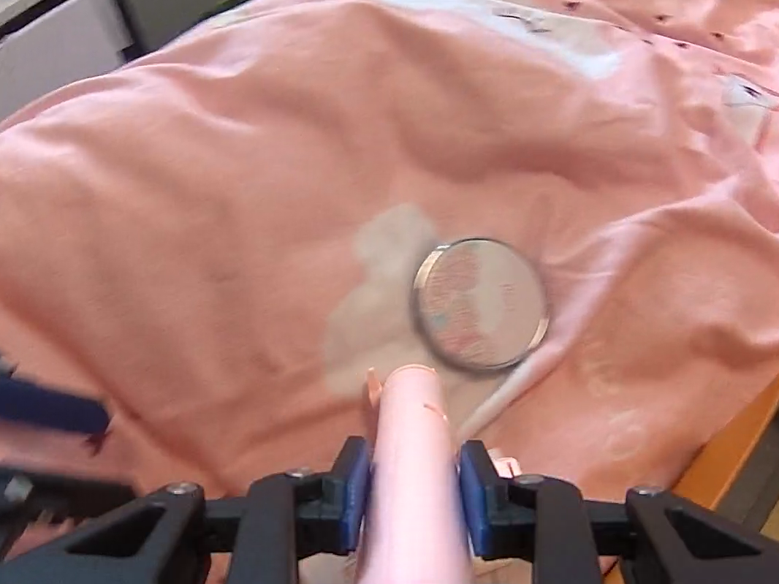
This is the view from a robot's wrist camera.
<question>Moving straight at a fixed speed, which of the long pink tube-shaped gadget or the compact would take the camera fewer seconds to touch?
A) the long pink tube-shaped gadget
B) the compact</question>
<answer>A</answer>
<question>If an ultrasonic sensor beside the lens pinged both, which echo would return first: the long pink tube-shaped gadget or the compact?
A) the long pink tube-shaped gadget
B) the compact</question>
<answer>A</answer>
